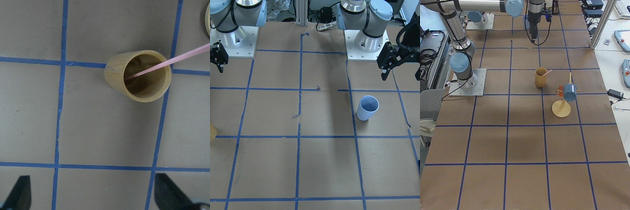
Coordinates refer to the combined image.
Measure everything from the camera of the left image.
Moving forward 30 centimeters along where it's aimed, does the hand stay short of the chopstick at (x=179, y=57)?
nope
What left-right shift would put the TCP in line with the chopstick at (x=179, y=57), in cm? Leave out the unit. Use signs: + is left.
-13.5
